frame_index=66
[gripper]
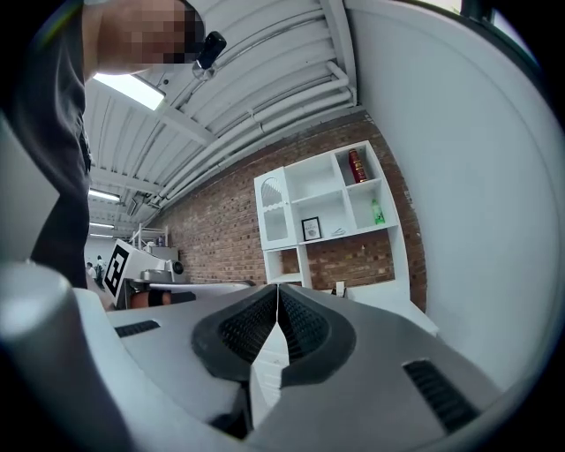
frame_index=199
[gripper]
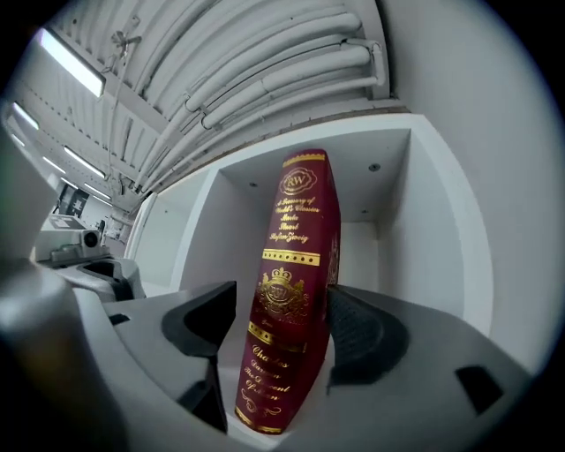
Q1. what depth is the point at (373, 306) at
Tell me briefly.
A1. The point at (373, 306) is at a depth of 1.9 inches.

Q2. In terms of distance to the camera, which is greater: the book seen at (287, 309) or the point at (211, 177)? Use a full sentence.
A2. In this photo, of the book seen at (287, 309) and the point at (211, 177), the more distant one is the point at (211, 177).

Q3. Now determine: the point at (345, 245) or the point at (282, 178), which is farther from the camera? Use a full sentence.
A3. Checking the point at (345, 245) against the point at (282, 178), the farther from the camera turns out to be the point at (345, 245).

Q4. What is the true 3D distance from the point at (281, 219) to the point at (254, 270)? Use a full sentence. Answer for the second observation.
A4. The direct distance between the point at (281, 219) and the point at (254, 270) works out to 7.8 inches.

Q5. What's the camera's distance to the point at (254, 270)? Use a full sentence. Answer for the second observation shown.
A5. The image puts the point at (254, 270) at a depth of 10.6 inches.

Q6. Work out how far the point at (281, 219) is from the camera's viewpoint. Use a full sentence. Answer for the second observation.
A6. The z-distance from the camera to the point at (281, 219) is 4.4 inches.

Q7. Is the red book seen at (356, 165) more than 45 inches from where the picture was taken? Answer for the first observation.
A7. No

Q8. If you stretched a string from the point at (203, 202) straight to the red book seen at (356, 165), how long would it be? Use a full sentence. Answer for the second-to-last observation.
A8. The estimated distance from the red book seen at (356, 165) to the point at (203, 202) is 85.7 inches.

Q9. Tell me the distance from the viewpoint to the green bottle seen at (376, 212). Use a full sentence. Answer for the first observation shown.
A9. The green bottle seen at (376, 212) sits 35.6 inches from the camera.

